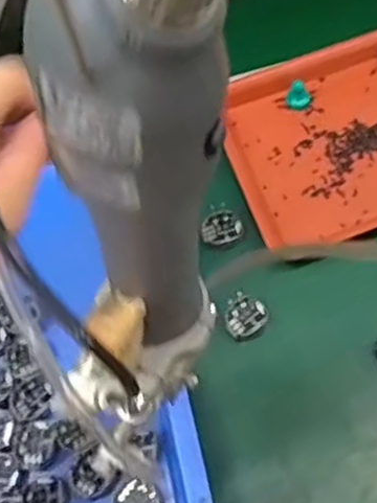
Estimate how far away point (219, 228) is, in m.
0.482
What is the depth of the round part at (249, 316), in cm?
45.8
